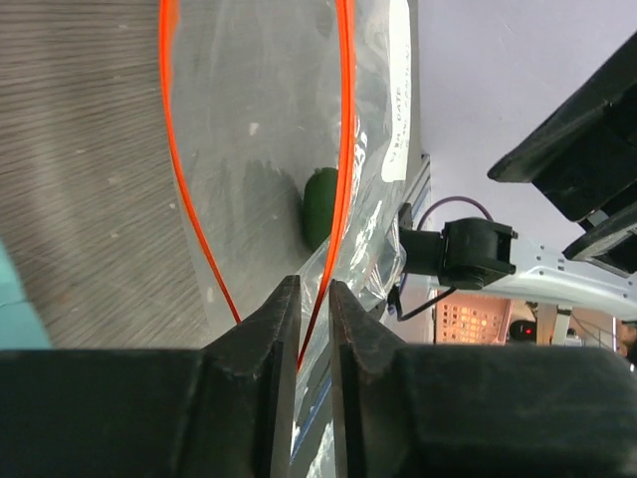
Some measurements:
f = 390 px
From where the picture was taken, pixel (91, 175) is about 15 centimeters away.
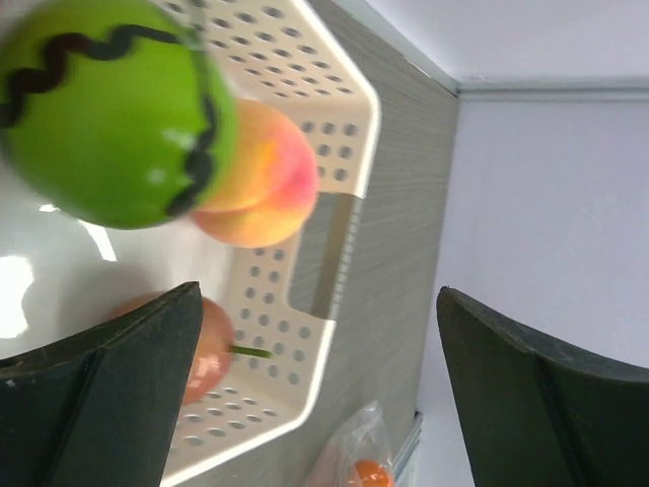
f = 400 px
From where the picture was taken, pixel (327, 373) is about 45 centimeters away.
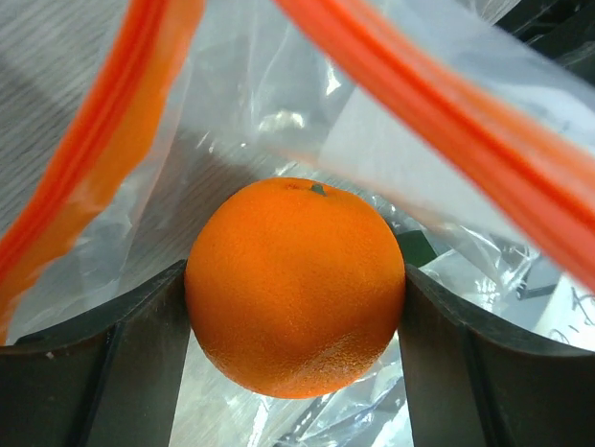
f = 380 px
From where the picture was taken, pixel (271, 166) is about 17 centimeters away.
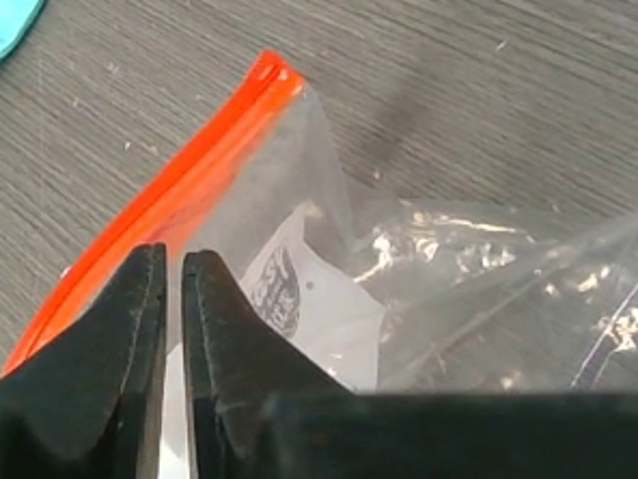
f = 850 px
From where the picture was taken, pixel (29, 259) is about 34 centimeters away.
